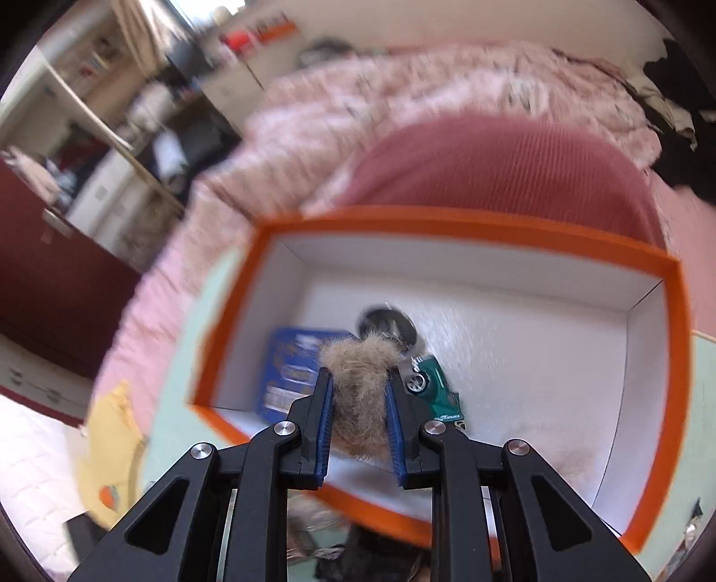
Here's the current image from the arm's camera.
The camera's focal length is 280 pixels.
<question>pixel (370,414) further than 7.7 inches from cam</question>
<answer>no</answer>
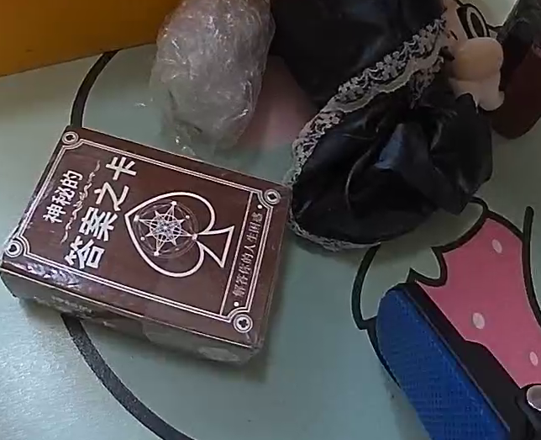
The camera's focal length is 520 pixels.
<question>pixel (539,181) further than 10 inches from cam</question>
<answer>no</answer>
